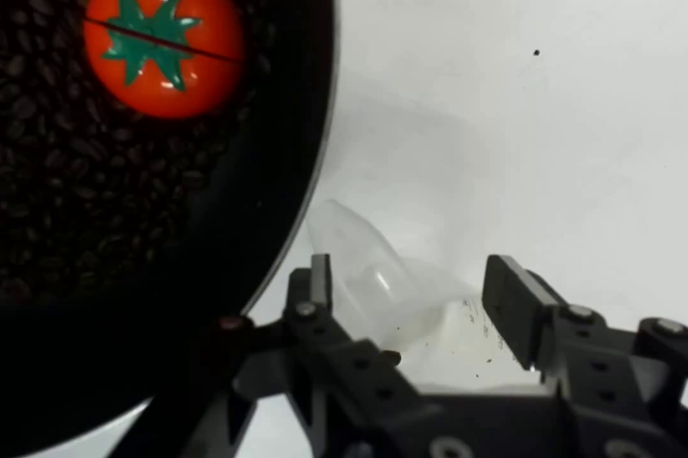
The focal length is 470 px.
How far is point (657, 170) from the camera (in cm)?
26.8
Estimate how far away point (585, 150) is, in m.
0.259
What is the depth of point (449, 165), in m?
0.250
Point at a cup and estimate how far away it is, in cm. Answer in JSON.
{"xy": [455, 343], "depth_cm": 28.2}
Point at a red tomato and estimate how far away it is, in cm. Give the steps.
Pixel: (168, 101)
Opposite edges: (88, 59), (245, 59)
Size in pixels = 245 - 88 = 157 px
Actual size ≈ 5.8 cm
Depth = focal length * actual size / size in pixels = 470 * 5.8 / 157 = 17.4 cm
